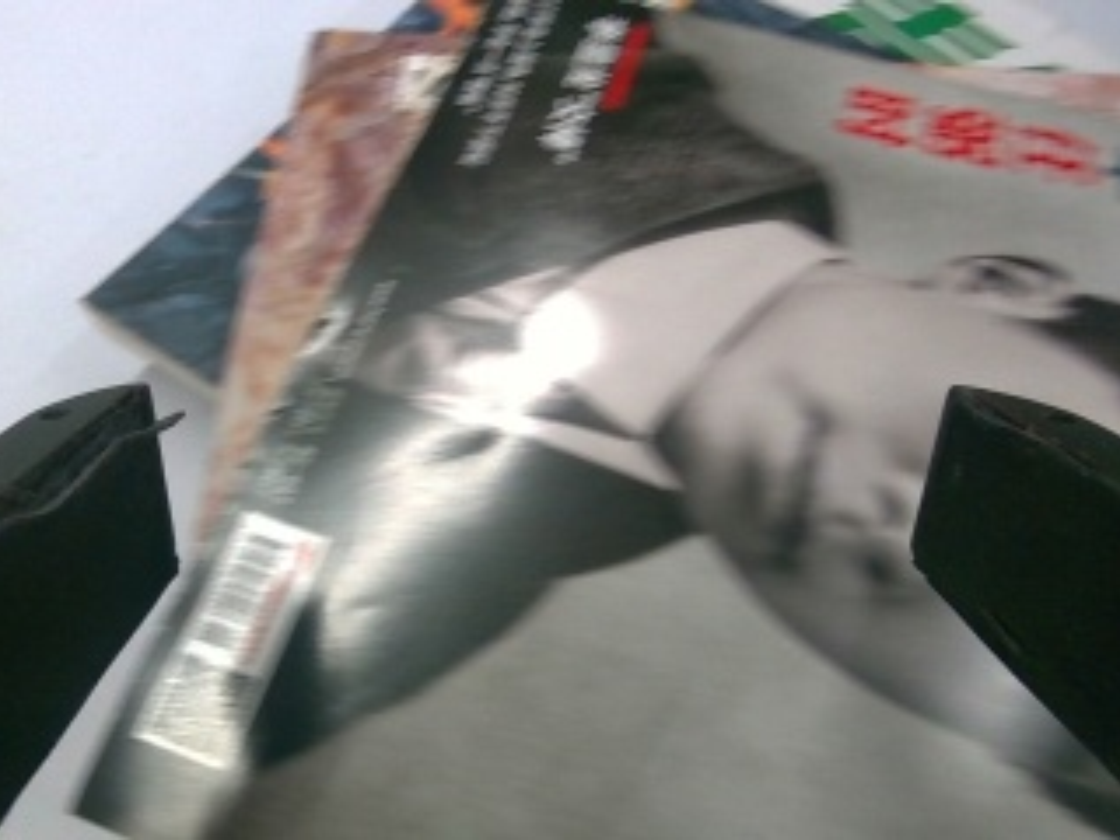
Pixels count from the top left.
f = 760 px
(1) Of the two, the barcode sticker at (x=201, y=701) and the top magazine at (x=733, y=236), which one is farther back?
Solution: The top magazine is more distant.
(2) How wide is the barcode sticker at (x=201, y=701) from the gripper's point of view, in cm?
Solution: I'd estimate 1.7 centimetres.
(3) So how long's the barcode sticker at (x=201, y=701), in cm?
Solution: About 3.9 centimetres.
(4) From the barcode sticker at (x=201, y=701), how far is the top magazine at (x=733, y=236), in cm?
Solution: Just about 13.8 centimetres.
